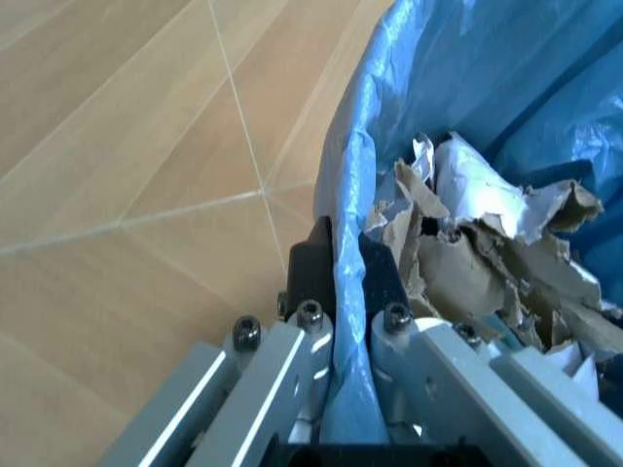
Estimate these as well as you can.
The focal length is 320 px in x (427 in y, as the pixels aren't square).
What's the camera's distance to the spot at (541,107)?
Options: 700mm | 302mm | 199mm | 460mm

199mm

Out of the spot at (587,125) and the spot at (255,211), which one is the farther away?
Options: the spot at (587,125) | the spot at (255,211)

the spot at (255,211)

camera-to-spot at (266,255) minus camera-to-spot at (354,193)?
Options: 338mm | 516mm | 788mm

338mm

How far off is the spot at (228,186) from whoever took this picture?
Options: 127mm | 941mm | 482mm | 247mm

482mm

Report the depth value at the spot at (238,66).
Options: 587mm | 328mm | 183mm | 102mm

587mm

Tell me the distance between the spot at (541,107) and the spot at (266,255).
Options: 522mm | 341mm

341mm

